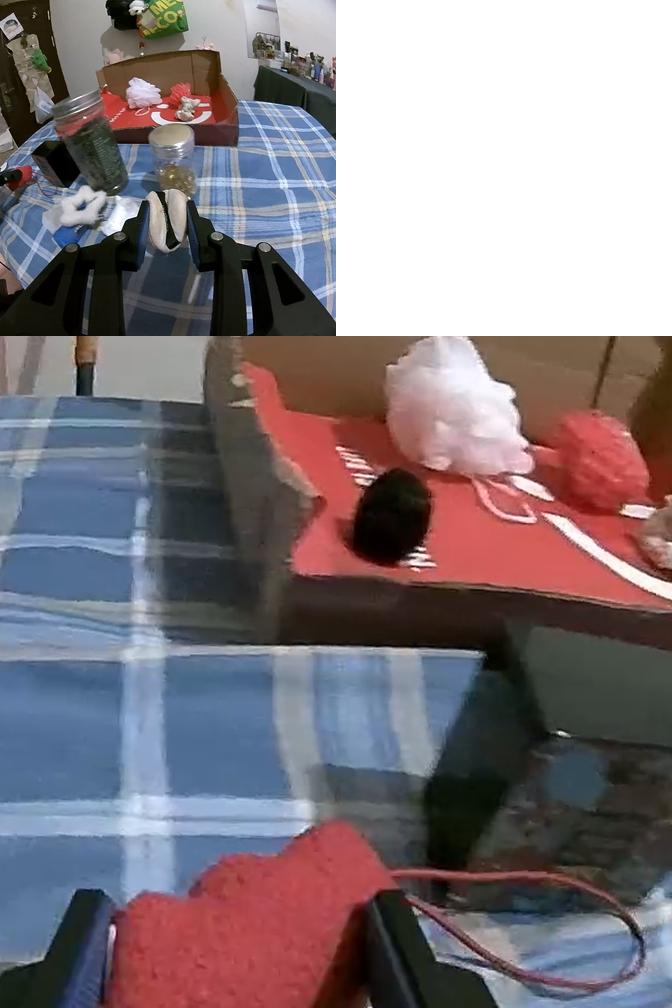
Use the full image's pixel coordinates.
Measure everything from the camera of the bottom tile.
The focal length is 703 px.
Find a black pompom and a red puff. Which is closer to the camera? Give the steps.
Black pompom: pixel (394, 519), depth ~ 27.6 cm
Red puff: pixel (603, 460), depth ~ 36.7 cm
Depths: 27.6 < 36.7
Closer to the camera: black pompom
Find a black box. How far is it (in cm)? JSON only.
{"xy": [603, 762], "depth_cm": 13.8}
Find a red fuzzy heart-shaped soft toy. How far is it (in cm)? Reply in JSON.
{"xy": [237, 996], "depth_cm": 10.3}
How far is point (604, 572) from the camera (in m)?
0.324
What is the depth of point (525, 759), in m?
0.139
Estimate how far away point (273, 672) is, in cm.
22.1
